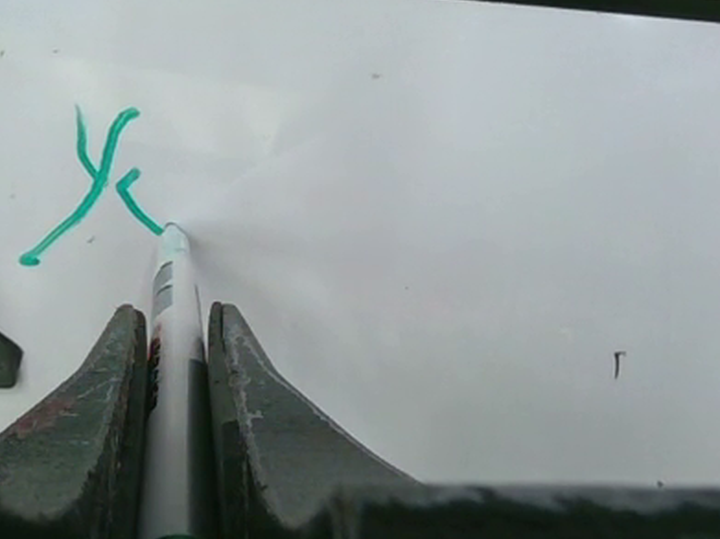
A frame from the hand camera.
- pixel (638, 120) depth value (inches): 7.2
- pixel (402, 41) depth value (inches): 7.1
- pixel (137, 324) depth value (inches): 4.9
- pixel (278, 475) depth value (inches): 3.0
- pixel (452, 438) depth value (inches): 8.9
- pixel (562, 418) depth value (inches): 8.7
